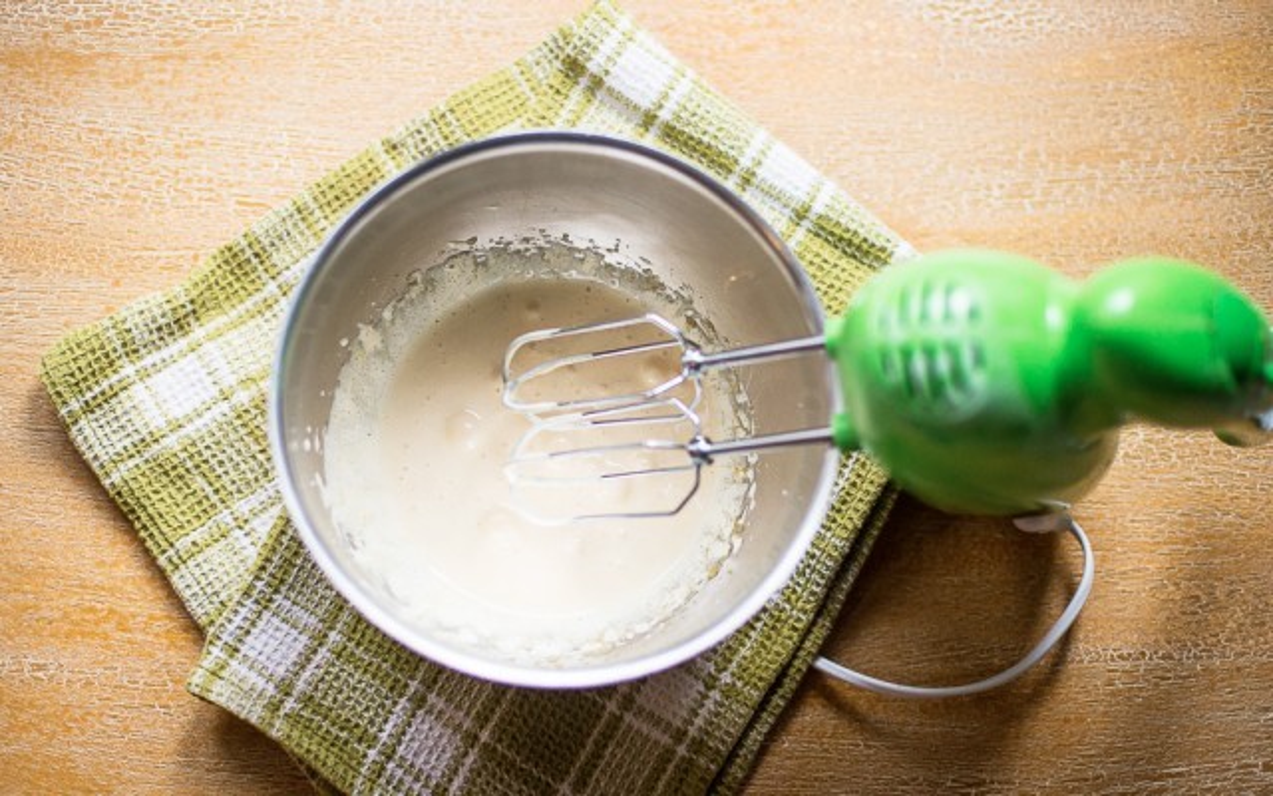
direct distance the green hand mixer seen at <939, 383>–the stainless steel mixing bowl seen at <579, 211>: 217 millimetres
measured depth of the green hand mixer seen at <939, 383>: 511 millimetres
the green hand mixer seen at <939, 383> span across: 80 millimetres
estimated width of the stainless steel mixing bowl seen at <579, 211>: 220 millimetres
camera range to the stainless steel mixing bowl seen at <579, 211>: 676 millimetres
